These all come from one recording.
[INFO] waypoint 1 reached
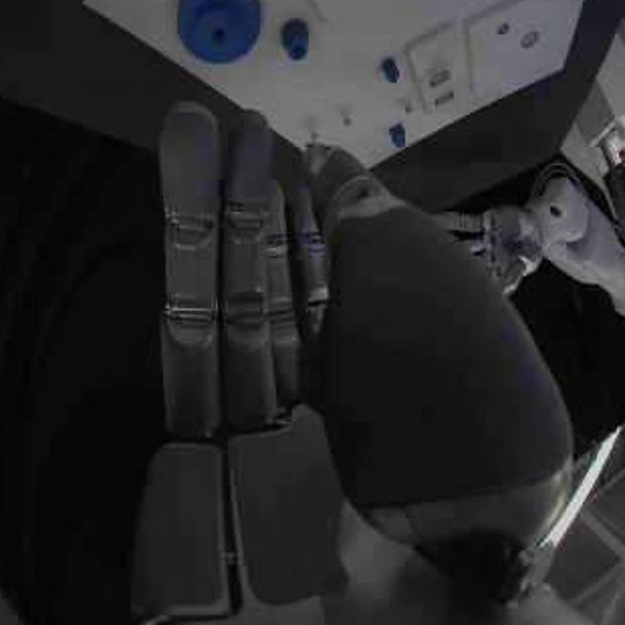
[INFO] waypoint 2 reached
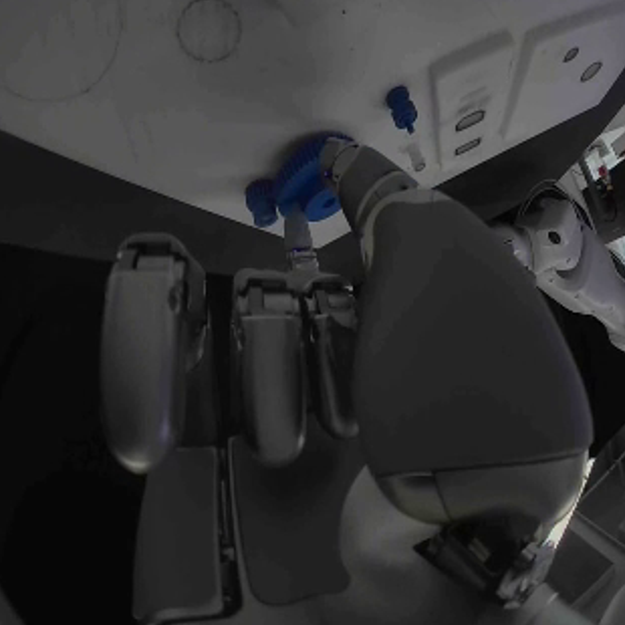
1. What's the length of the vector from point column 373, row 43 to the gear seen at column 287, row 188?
Around 3.3 inches, point to point.
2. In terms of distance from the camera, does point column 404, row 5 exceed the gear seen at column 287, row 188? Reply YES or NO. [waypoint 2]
NO
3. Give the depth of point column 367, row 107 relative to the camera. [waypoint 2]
Its depth is about 5.1 inches.
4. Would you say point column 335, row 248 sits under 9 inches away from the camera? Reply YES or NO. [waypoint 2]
NO
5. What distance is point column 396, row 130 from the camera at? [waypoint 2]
Roughly 6.1 inches.
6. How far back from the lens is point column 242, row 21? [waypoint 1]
I'd say 5.4 inches.
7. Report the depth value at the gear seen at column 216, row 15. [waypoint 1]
Estimated at 5.0 inches.
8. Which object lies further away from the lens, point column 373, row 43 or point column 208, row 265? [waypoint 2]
Point column 208, row 265 is the farther one.
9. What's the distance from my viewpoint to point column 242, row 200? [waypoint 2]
The camera is 7.2 inches from point column 242, row 200.
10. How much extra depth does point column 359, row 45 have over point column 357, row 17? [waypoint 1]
1.3 inches, approximately.
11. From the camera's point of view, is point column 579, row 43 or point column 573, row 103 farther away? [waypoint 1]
Point column 573, row 103 lies farther out.
